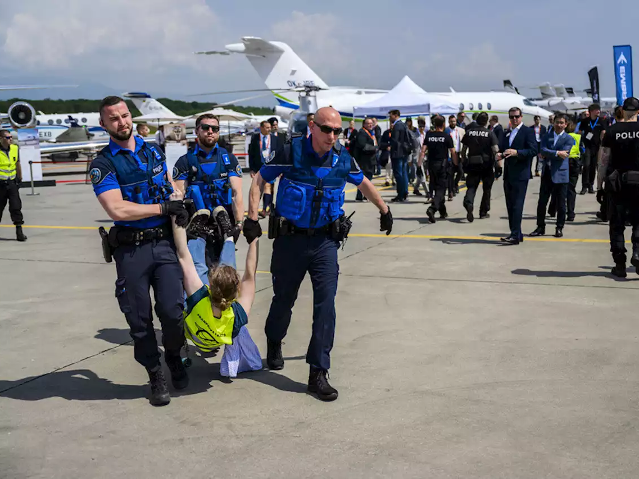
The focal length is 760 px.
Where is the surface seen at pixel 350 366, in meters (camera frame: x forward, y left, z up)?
(5.43, -0.23, -0.91)

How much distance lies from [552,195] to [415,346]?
6.50 metres

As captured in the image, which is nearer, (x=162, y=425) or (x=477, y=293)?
(x=162, y=425)

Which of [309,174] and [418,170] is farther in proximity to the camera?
[418,170]

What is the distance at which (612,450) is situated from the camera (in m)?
3.87

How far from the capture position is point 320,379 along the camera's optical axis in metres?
4.81

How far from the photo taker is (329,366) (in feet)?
15.9

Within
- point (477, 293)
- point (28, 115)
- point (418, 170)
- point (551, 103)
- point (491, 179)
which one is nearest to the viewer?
point (477, 293)

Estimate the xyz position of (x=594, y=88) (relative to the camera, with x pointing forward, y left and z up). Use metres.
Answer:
(48.55, -17.70, 9.74)

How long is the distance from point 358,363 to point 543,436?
171cm

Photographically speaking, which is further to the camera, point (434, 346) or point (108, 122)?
point (434, 346)

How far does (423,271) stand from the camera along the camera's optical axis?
892cm

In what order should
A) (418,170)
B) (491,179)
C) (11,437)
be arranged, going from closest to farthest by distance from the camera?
1. (11,437)
2. (491,179)
3. (418,170)

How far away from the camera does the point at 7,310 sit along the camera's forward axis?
738 centimetres

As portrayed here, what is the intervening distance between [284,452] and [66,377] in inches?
83.8

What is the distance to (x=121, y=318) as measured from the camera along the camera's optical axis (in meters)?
7.02

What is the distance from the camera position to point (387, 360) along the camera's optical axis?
5.54 meters

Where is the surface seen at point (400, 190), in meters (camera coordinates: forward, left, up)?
(16.81, -1.80, 1.10)

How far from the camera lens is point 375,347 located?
232 inches

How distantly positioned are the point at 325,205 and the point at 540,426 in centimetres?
188

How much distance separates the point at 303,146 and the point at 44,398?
2.33 meters

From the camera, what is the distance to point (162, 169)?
4797 millimetres

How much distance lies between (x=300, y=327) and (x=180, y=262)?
6.47ft
